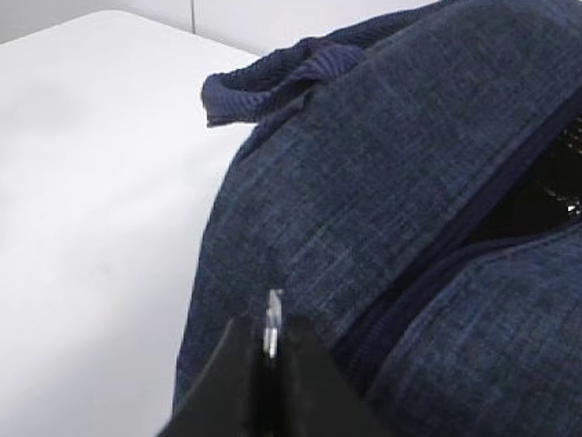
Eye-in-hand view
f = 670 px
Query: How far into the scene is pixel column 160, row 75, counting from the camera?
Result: 0.630m
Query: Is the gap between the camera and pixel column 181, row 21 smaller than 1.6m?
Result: Yes
